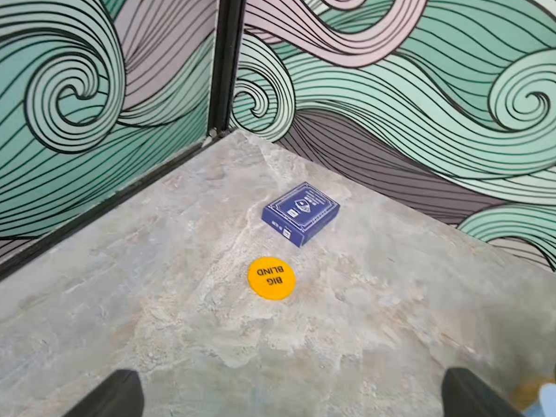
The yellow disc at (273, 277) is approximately 0.05 m in width.
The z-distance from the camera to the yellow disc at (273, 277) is 0.32 m.
